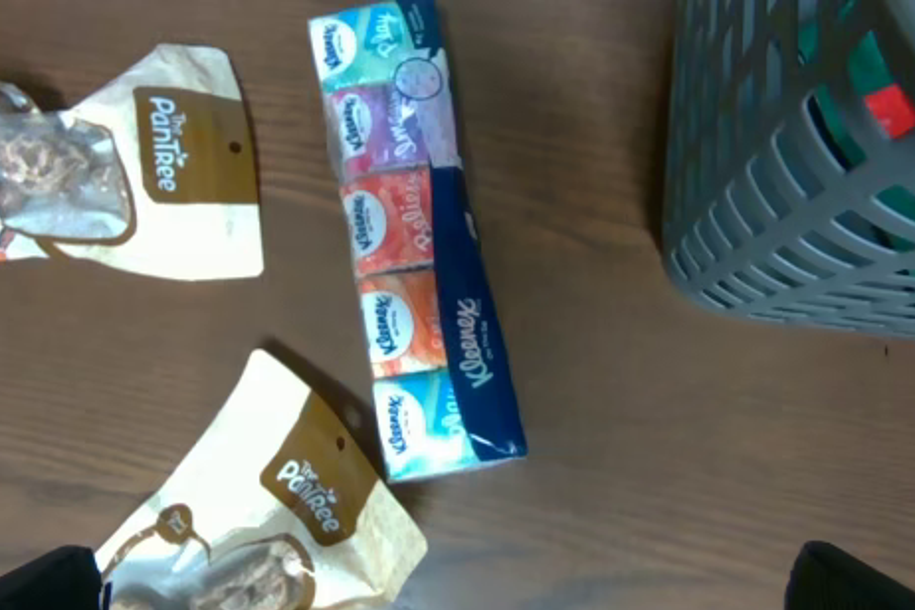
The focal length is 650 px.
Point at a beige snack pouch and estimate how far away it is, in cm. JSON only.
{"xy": [272, 543], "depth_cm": 34.3}
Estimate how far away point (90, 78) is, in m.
0.427
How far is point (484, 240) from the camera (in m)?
0.398
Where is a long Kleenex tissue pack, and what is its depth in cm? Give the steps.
Location: (448, 416)
Edges: (352, 250), (475, 225)
Span in pixels = √((475 - 352)² + (250 - 225)²) = 126 px
Real span ≈ 6.6 cm
Depth = focal length × real span / span in pixels = 650 × 6.6 / 126 = 34.0 cm
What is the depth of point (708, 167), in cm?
27.9
